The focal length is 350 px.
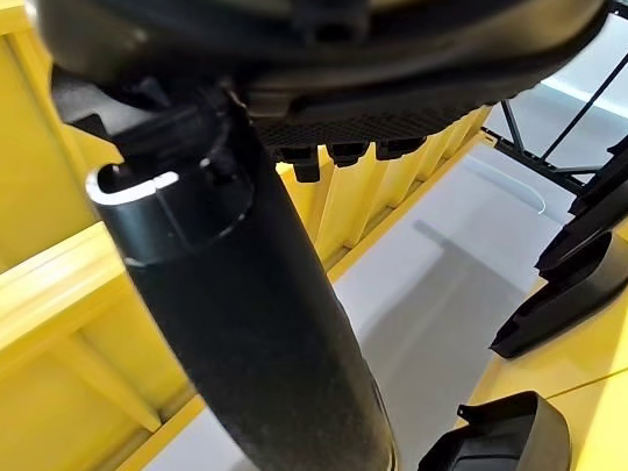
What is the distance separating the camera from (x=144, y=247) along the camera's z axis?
0.049 meters

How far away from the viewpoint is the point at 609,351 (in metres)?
0.394

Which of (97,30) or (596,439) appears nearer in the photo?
(97,30)

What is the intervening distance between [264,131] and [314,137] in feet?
0.036

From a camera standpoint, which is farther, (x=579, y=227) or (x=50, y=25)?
(x=579, y=227)

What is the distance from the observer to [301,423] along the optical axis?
0.068m

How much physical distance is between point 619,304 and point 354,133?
54.4 cm

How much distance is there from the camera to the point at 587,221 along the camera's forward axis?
2.303ft

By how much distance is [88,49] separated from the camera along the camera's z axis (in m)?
0.046

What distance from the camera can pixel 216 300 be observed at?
0.053 meters

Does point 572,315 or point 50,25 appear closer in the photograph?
point 50,25

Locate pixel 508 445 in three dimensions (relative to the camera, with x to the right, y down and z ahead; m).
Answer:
(0.212, 0.230, 0.392)

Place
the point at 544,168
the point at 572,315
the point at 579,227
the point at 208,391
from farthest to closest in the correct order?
the point at 544,168 > the point at 579,227 > the point at 572,315 > the point at 208,391

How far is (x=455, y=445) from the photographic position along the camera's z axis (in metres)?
0.482

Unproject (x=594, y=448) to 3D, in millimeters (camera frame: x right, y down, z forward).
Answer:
(239, 182, 307)

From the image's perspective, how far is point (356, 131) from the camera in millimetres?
70

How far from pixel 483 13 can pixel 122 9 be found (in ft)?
0.151

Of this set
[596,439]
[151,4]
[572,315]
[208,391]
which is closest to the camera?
[151,4]

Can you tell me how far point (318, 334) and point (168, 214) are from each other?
0.032 m

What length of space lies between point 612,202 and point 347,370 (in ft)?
2.633

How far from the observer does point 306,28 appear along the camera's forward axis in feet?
0.150

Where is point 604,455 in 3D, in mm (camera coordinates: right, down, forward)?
(238, 180, 294)

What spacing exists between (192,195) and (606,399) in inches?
17.49
